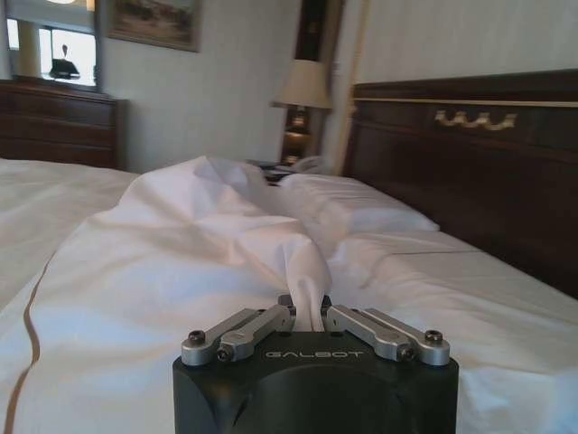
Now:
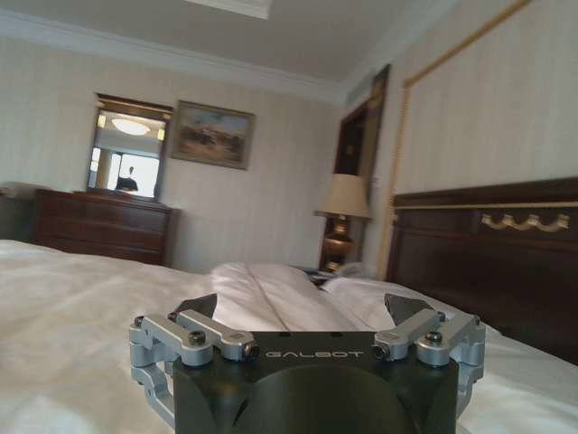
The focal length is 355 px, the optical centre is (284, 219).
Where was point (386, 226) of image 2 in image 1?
[345, 117]
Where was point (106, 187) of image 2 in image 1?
[38, 73]
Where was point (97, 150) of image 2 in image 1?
[13, 22]
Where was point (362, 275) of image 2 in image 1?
[319, 169]
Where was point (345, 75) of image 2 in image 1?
out of view
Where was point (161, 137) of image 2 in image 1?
[91, 8]
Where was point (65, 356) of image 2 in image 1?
[1, 280]
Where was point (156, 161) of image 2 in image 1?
[92, 38]
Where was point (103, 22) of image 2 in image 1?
out of view
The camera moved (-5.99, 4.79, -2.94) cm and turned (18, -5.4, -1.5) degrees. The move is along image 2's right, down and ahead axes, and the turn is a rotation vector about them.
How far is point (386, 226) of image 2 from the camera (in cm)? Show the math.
Match in image 1: (345, 117)
Lens distortion: small
Corrected for the turn = (345, 117) rotated by (-18, 5.4, 1.5) degrees = (379, 232)
Disparity in x = 379 - 386 = -7 px, too small to triangulate
Depth by eye ≈ 238.8 cm
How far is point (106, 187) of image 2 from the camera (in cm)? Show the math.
Match in image 1: (38, 73)
Lens distortion: small
Corrected for the turn = (38, 73) rotated by (-18, 5.4, 1.5) degrees = (102, 191)
Disparity in x = 102 - 106 = -4 px, too small to triangulate
Depth by eye ≈ 354.8 cm
